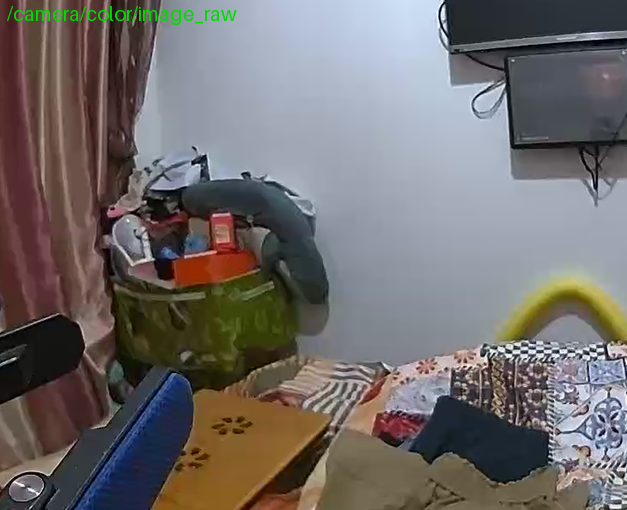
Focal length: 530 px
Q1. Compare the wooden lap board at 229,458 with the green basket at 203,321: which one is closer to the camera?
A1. The wooden lap board.

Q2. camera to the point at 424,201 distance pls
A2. 174 centimetres.

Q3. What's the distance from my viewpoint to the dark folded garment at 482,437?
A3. 68 centimetres.

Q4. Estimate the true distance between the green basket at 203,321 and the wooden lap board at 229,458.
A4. 87 centimetres.

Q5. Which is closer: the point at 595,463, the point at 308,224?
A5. The point at 595,463.

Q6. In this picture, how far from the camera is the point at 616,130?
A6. 130 centimetres.

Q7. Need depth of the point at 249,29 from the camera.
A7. 198 centimetres.

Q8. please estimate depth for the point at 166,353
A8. 181 centimetres.

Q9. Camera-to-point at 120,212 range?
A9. 201 centimetres.

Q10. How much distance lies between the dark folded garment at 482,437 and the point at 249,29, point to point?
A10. 181 centimetres.

